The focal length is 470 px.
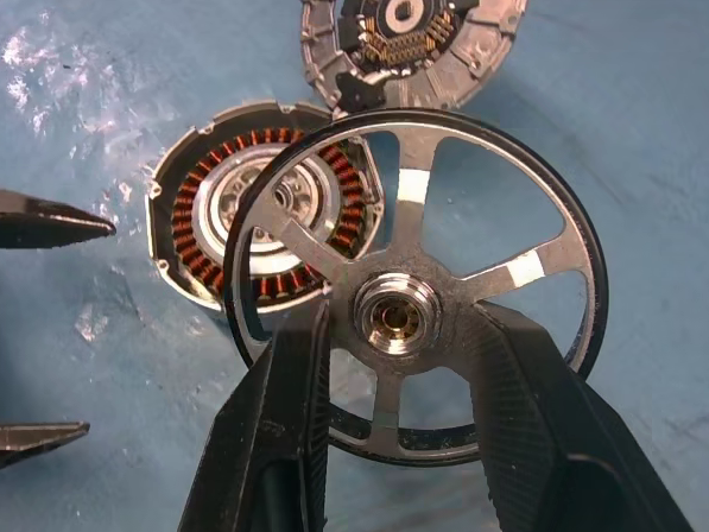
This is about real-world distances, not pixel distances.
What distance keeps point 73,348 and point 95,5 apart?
0.223 meters

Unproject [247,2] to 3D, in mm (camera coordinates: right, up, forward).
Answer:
(-65, 159, 277)

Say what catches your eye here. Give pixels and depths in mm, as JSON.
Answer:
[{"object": "rotor", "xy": [413, 284], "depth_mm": 96}]

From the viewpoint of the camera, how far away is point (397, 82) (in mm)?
185

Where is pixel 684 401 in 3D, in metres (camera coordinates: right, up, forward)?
(0.127, -0.052, 0.182)

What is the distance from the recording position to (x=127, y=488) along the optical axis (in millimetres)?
187

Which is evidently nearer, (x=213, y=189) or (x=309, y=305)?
(x=309, y=305)

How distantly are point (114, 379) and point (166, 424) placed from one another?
0.108ft

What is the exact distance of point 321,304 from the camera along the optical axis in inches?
3.51

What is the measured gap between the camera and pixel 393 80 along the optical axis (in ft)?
0.609

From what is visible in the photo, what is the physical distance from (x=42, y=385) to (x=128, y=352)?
4.1 cm

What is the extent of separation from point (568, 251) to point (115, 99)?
0.263 meters

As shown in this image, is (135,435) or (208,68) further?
(208,68)

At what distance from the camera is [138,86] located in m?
0.262

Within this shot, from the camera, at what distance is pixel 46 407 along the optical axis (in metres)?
0.200

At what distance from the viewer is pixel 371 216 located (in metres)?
0.184

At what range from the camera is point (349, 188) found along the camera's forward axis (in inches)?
7.50

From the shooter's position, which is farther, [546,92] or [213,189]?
[546,92]
